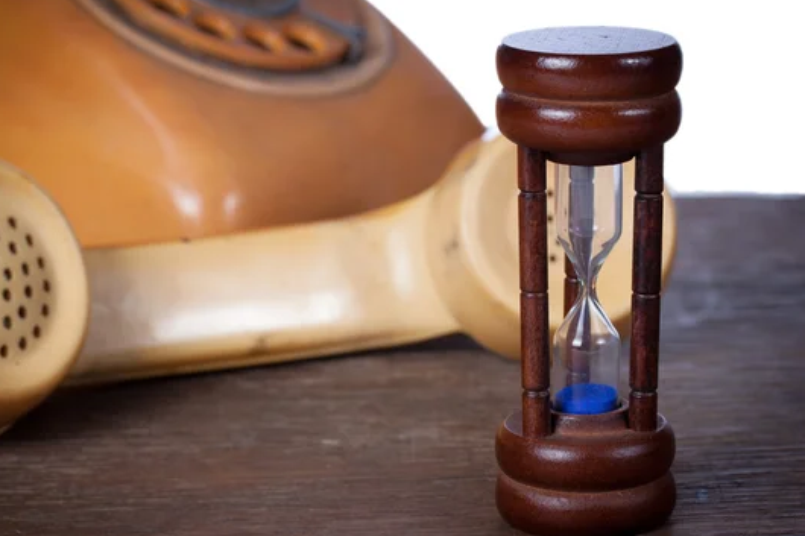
depth at the wooden top cap located at (588, 91) - 44.6 centimeters.
the hourglass glass bulb maximum length - 5.2 centimeters.
the wooden top cap located at (588, 91) to the hourglass located at (577, 374) straight line - 6.8 centimeters.
the wooden top cap located at (588, 91) grip opening - 3.4 centimeters.
